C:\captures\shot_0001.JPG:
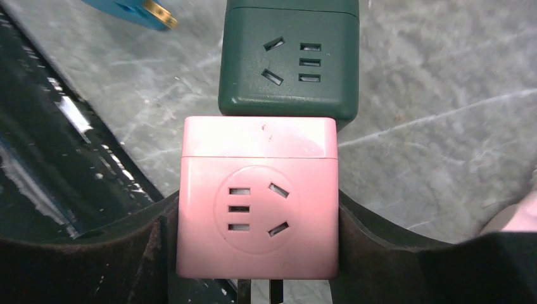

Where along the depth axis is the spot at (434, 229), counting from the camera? Roughly 207 mm.
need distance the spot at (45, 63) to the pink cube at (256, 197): Best guess: 208 mm.
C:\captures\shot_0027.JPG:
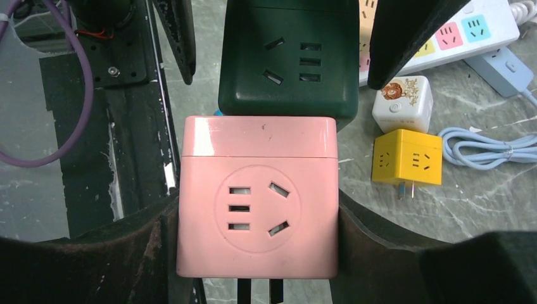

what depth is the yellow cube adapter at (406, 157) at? It's about 314 mm away.
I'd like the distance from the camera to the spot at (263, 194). Somewhere near 99 mm.
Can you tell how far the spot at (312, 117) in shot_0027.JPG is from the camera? It's roughly 103 mm from the lens.
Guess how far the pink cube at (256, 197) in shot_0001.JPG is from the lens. About 101 mm from the camera.
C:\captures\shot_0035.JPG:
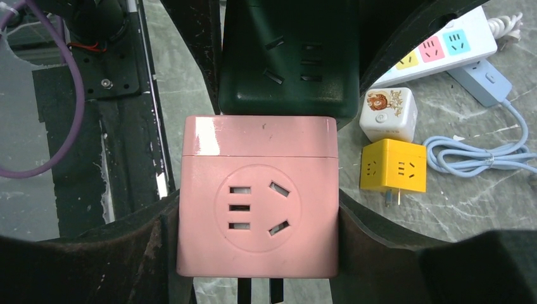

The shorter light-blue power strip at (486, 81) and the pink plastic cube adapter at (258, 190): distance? approx 478 mm
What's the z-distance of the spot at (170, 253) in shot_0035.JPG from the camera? Roughly 95 mm from the viewpoint.
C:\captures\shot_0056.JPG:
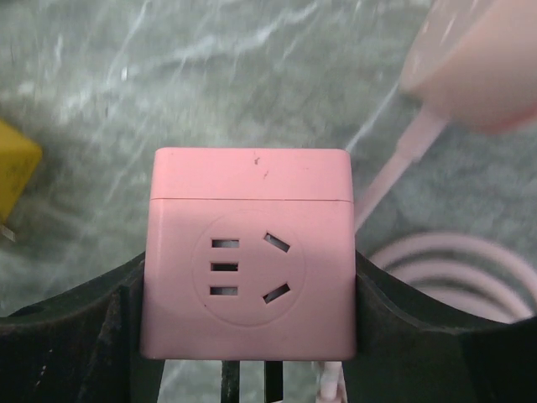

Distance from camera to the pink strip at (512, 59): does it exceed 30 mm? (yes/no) Yes.
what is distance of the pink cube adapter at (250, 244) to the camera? Looks like 99 mm.
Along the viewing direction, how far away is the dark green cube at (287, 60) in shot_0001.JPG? I'd say 113 mm.
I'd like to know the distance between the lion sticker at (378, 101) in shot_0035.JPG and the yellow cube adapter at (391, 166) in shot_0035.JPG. I get 83 mm.
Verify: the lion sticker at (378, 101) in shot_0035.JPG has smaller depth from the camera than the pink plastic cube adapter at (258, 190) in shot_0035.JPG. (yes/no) No.
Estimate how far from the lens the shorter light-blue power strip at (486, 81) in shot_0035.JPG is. 420 mm or so.
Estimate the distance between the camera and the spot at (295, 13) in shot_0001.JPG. Maybe 117 mm.
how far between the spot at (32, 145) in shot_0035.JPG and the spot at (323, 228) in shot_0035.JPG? They're about 359 mm apart.
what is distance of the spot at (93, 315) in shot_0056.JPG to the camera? About 75 mm.
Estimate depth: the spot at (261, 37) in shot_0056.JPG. About 153 mm.
